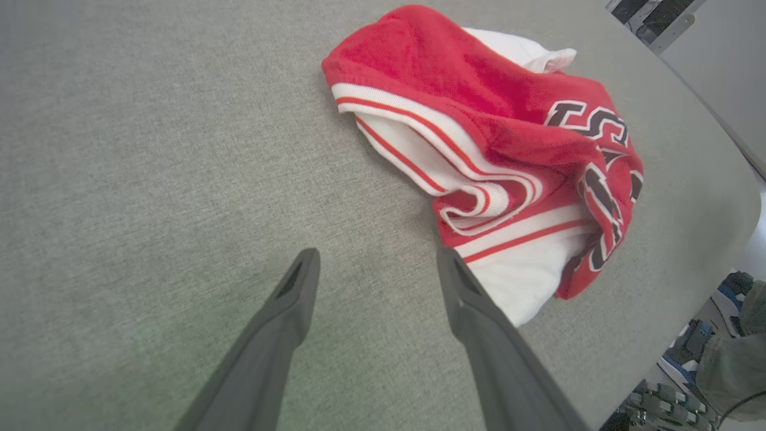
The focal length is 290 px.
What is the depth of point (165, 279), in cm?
13.2
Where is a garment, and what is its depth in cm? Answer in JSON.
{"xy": [533, 183], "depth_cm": 15.0}
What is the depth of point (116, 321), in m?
0.12
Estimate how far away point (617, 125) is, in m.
0.18
